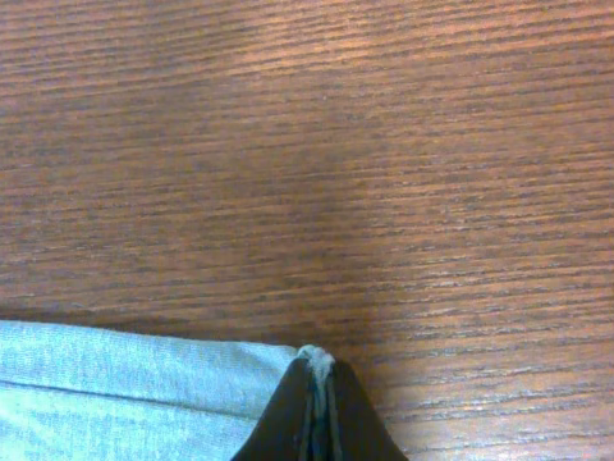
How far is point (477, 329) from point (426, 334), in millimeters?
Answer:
12mm
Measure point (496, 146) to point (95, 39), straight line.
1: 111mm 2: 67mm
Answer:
1: 111mm
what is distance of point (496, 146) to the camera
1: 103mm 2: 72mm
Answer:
1: 103mm
